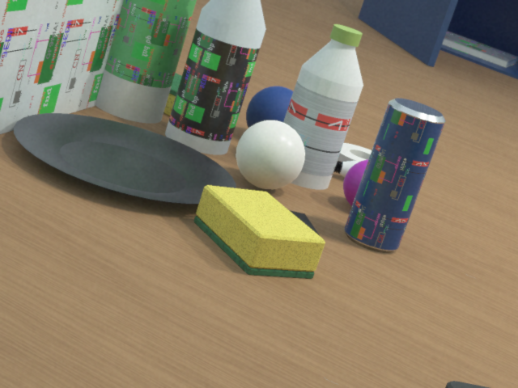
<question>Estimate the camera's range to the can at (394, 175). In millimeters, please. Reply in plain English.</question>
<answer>1009 millimetres, roughly.</answer>
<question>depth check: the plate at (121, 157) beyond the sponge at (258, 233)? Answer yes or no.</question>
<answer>Yes</answer>
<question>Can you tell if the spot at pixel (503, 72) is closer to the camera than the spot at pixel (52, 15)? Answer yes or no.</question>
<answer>No</answer>
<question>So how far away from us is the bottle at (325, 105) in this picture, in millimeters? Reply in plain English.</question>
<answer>Around 1132 millimetres.</answer>
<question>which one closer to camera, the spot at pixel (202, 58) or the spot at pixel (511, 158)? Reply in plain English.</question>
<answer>The closer one is the spot at pixel (202, 58).</answer>
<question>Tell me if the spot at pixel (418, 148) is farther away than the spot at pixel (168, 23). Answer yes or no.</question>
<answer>No</answer>
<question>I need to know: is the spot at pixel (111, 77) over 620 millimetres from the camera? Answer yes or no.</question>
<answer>Yes</answer>
